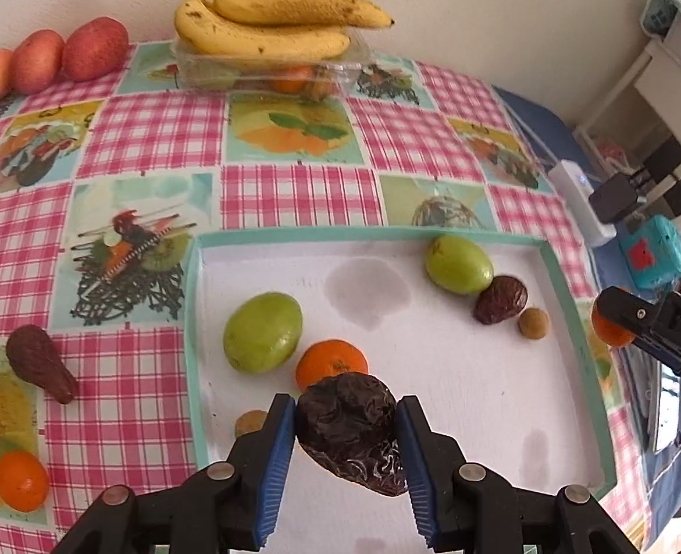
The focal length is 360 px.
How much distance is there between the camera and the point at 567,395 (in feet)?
0.815

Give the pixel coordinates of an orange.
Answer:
(20,480)

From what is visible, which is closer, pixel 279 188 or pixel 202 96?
pixel 279 188

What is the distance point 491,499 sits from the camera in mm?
59

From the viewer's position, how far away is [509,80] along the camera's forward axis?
0.482m

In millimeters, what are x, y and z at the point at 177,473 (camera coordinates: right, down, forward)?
(-90, 106, 159)

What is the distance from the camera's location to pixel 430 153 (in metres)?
0.322

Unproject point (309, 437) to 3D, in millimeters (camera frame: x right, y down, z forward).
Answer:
(-10, 50, 103)

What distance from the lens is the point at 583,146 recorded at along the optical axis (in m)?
0.538

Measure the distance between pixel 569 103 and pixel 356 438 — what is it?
719 millimetres

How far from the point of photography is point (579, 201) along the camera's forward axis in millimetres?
365

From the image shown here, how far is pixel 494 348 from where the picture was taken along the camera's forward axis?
0.815 ft

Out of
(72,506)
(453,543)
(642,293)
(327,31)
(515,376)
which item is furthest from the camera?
(642,293)

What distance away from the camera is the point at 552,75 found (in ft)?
1.544

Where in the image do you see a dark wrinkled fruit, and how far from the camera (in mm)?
[350,441], 100 mm

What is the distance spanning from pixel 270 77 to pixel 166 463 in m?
0.303

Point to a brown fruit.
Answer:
(500, 299)

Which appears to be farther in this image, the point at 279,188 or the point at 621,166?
the point at 621,166

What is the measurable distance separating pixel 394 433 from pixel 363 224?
0.186m

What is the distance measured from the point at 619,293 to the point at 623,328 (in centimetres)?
2.0
